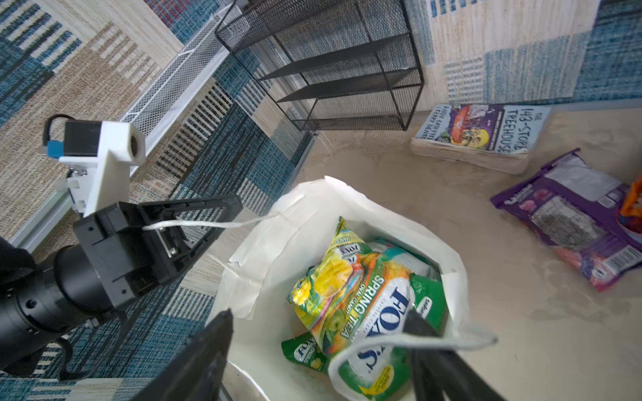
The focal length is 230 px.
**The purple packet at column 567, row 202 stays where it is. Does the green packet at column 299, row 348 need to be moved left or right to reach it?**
Right.

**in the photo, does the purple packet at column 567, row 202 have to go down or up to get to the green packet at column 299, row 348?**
Down.

